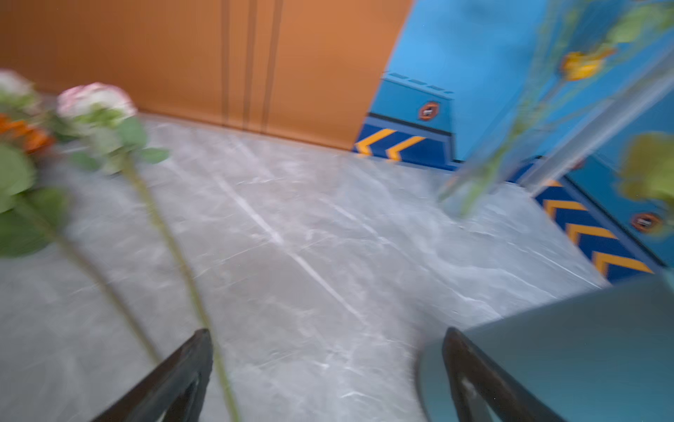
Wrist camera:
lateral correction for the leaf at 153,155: Left
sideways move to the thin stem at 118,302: Left by 200 mm
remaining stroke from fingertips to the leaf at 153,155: 281 mm
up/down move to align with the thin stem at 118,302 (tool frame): Down by 91 mm
